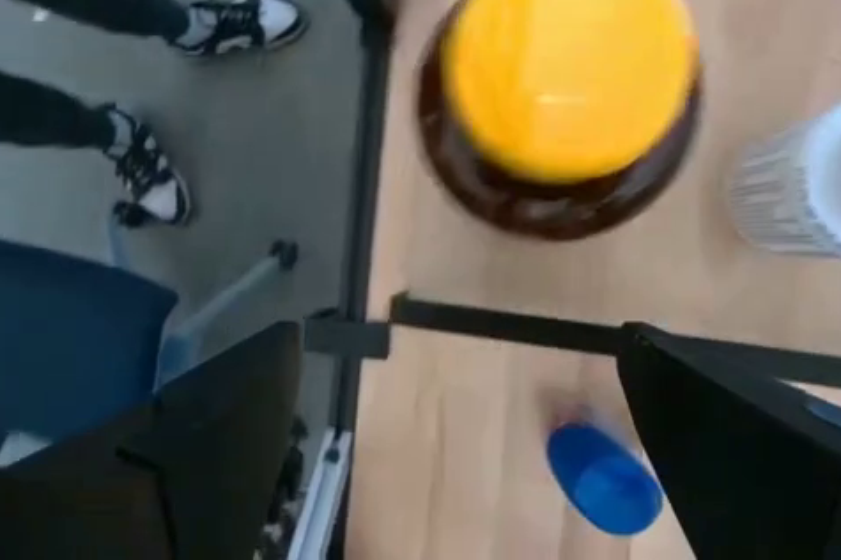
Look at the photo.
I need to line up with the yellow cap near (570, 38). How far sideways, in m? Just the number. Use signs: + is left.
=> -0.018
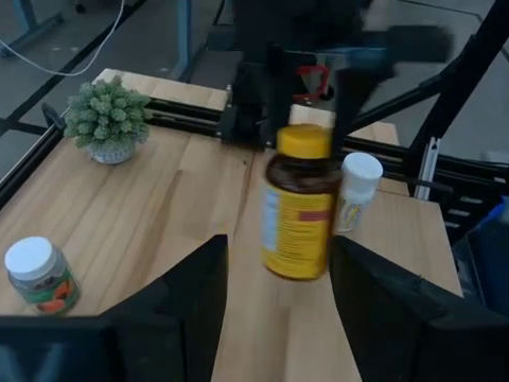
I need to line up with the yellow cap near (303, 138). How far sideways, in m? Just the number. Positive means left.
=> -0.030
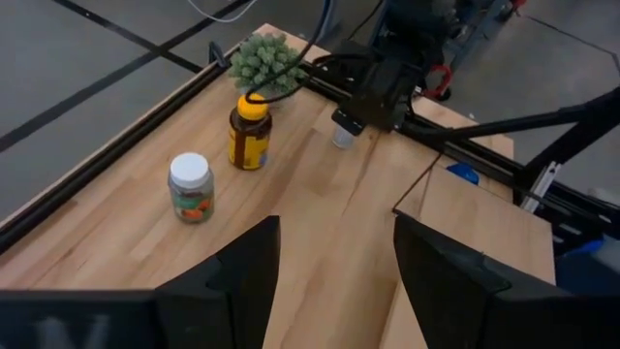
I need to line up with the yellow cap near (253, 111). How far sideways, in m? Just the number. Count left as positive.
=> +0.105
